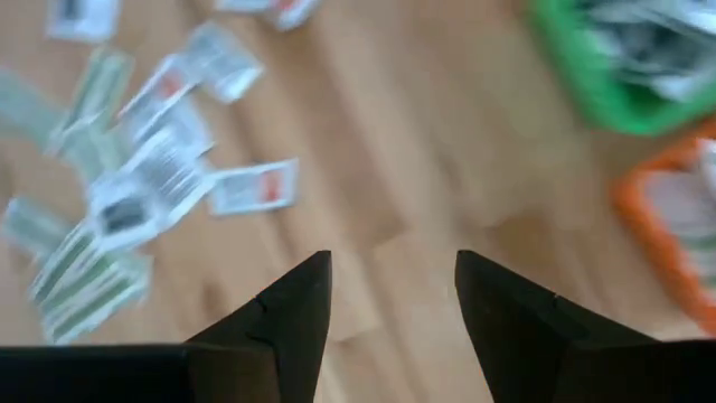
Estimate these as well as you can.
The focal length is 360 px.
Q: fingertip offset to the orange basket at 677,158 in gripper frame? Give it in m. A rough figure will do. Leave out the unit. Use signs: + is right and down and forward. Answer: 0.15, -0.01, 0.08
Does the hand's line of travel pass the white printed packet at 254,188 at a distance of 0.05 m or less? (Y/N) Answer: N
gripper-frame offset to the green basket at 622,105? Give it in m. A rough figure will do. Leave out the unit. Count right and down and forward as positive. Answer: 0.13, -0.04, 0.11
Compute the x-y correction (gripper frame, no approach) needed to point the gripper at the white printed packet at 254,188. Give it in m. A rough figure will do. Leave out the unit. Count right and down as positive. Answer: -0.09, 0.03
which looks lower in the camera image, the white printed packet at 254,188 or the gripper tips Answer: the gripper tips
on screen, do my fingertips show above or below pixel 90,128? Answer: below
